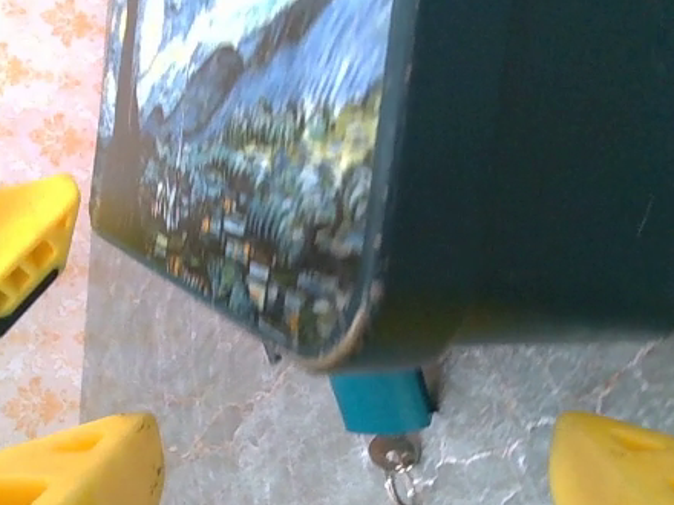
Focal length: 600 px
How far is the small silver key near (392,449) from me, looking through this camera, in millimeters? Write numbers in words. one hundred seventy-nine millimetres
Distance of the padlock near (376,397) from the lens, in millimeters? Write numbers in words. one hundred fifty-nine millimetres
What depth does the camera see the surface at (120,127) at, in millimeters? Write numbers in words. one hundred seventy-seven millimetres
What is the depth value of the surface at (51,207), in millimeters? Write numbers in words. two hundred forty-two millimetres
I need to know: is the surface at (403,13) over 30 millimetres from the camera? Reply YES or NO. YES
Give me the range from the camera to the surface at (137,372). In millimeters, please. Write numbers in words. four hundred twenty-two millimetres
